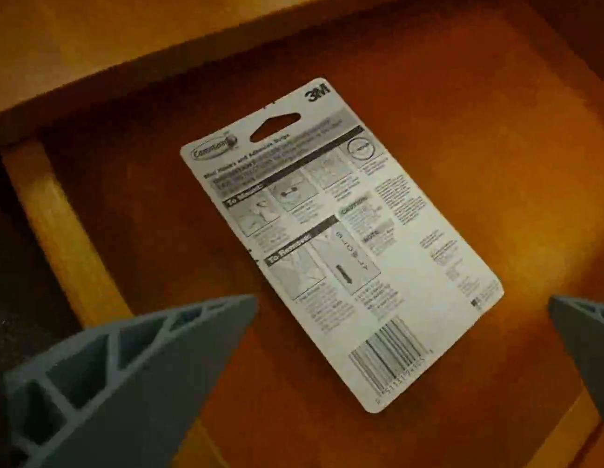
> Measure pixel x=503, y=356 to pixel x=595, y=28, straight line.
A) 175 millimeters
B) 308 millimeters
B)
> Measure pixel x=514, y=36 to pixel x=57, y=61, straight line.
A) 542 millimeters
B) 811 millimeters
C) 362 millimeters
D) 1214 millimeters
C)
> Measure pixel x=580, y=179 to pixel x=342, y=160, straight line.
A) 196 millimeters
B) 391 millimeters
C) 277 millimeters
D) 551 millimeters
A)
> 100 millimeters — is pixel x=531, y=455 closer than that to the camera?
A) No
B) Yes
A)
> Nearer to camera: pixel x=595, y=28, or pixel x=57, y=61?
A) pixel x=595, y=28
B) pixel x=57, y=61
B)
